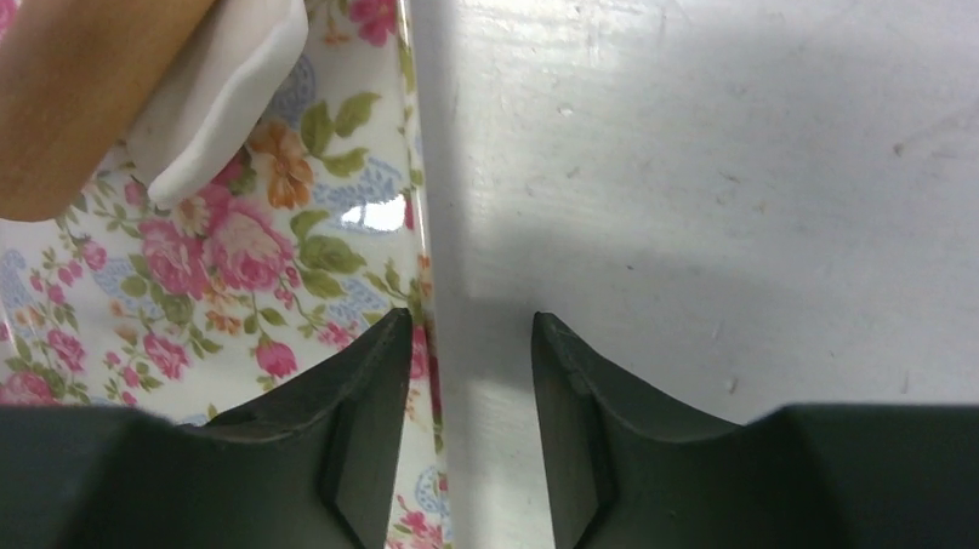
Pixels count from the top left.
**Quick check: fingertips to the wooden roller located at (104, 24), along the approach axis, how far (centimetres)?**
4 cm.

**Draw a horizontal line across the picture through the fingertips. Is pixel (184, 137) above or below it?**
Above.

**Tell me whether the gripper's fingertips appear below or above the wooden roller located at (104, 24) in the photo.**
Below.

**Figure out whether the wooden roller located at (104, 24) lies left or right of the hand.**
Left.

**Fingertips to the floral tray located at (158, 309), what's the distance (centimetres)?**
12 cm.

